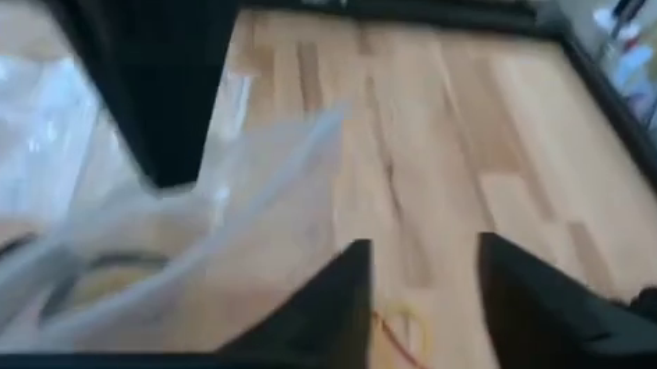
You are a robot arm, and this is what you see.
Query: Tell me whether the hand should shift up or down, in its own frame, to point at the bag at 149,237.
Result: down
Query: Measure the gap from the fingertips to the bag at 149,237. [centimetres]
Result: 24.7 centimetres
